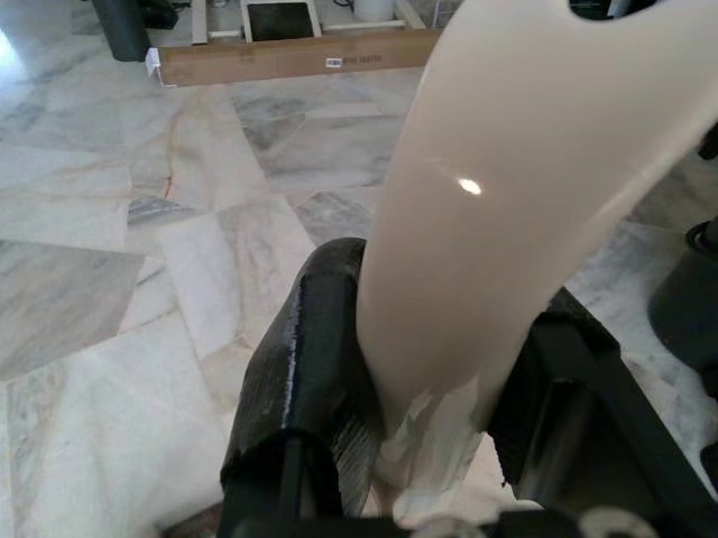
Question: Which of the two, the surface at (502, 358) or the surface at (285, 164), is further from the camera?
Answer: the surface at (285, 164)

Question: For this image, determine the depth of the surface at (665, 306). Roughly is fine.
Answer: approx. 35 inches

Question: Is the surface at (666, 123) or the surface at (359, 200) the nearer one?
Answer: the surface at (666, 123)

Question: what depth is the surface at (258, 156) at
Roughly is fine.
Answer: approx. 47 inches

Question: Find the distance between the surface at (67, 460) and the camera. Roughly is fine.
Answer: approx. 28 inches

Question: what's the real distance the surface at (502, 358) to the surface at (285, 164)
Roughly is fine.
Answer: approx. 46 inches

Question: Tell me how far it is between the surface at (666, 123) and the surface at (258, 156). Roughly is fine.
Answer: approx. 47 inches

